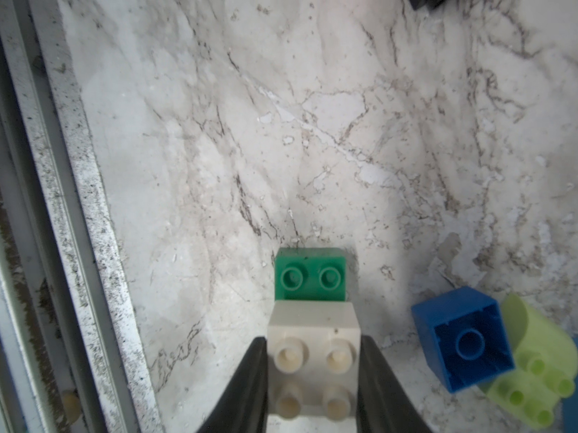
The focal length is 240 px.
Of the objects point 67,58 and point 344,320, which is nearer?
point 344,320

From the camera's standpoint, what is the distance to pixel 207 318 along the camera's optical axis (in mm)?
130

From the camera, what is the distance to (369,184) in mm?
122

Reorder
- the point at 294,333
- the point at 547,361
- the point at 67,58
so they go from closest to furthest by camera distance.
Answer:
the point at 294,333, the point at 547,361, the point at 67,58

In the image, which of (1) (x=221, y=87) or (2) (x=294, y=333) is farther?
(1) (x=221, y=87)

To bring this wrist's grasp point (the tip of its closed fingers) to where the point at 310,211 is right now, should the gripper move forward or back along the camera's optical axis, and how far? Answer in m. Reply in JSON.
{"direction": "forward", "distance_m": 0.029}

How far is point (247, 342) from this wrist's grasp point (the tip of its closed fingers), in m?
0.047

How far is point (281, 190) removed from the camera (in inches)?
4.90

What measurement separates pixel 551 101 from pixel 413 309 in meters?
0.124

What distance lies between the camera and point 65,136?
0.147 m

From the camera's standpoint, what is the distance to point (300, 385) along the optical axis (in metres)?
0.081

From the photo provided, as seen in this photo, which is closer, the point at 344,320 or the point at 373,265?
the point at 344,320

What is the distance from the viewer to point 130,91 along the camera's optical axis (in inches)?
4.92

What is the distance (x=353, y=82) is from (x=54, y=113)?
0.550 feet

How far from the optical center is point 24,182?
5.77 inches

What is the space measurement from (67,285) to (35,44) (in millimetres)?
130

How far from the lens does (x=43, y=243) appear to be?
0.150 m

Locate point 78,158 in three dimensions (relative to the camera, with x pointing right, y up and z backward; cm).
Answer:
(-11.9, 3.1, -14.7)

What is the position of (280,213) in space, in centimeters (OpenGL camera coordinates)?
(-0.4, 0.2, -12.5)

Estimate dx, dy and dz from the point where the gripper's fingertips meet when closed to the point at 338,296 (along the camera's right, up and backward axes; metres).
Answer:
(0.014, 0.017, -0.011)

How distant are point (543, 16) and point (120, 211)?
0.766 feet

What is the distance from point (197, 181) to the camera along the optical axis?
0.126m

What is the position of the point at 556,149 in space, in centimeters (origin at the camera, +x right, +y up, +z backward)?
(14.1, 3.3, -11.7)

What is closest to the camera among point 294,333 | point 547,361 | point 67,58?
point 294,333

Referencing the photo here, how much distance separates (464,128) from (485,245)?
0.059 meters

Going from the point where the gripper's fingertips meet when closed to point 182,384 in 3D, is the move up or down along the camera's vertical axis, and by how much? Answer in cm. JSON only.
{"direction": "down", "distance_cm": 3.3}

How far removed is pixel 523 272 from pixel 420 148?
0.278 ft
